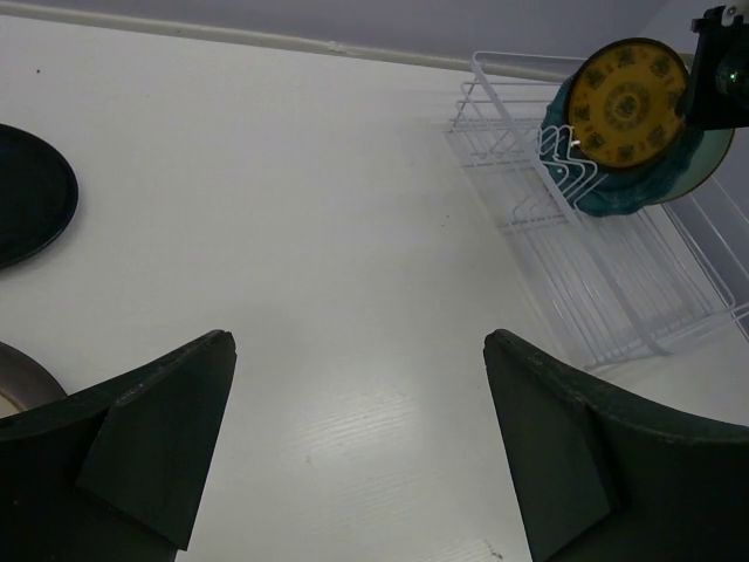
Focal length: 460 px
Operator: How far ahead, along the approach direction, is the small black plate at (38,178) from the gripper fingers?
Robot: 233 millimeters
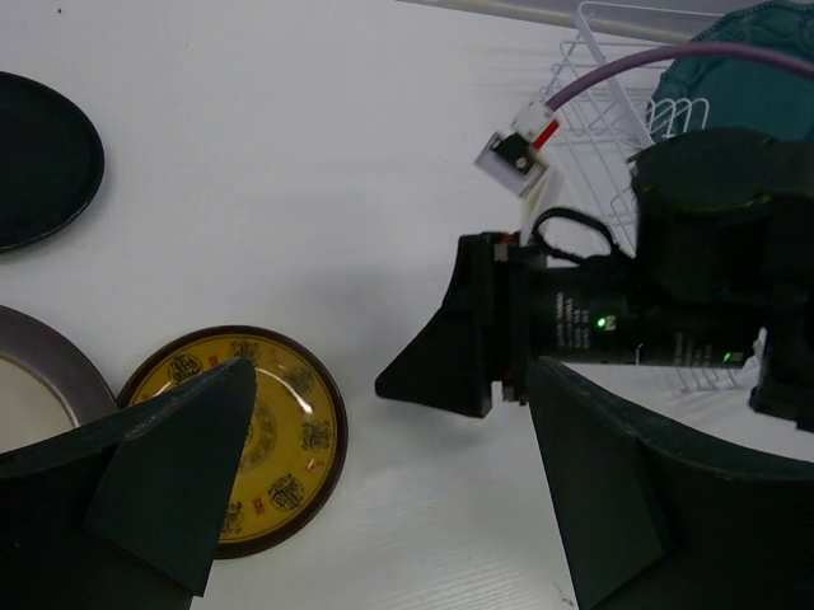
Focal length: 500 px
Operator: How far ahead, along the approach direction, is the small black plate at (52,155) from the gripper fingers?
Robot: 226 millimeters
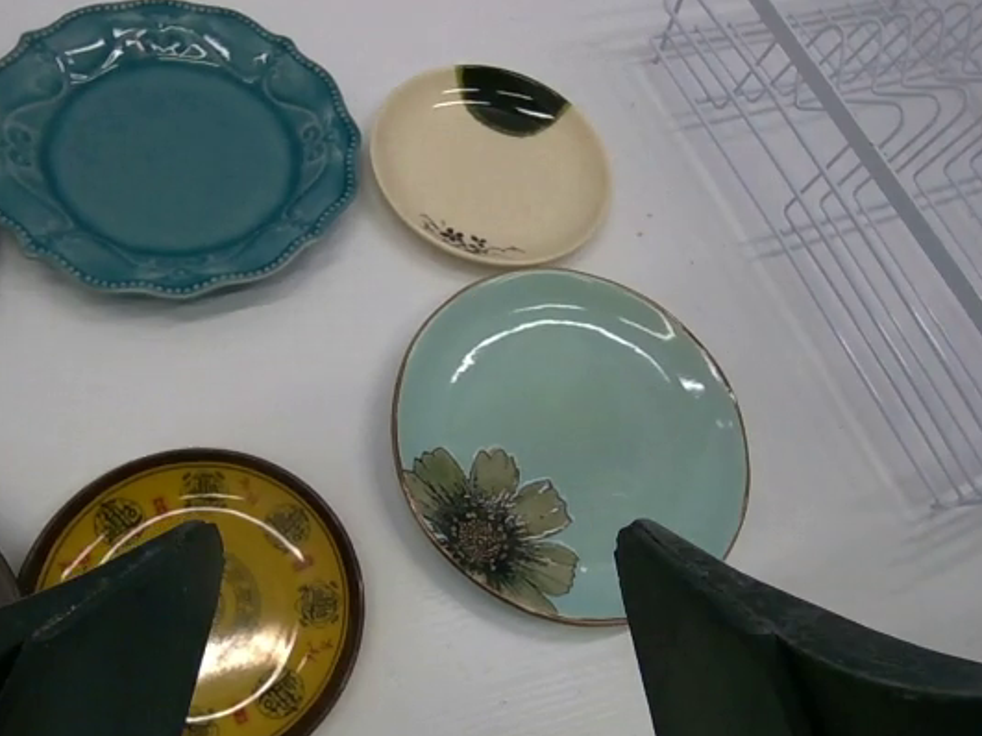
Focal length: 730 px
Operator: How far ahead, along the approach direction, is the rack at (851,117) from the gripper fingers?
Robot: 295 millimeters
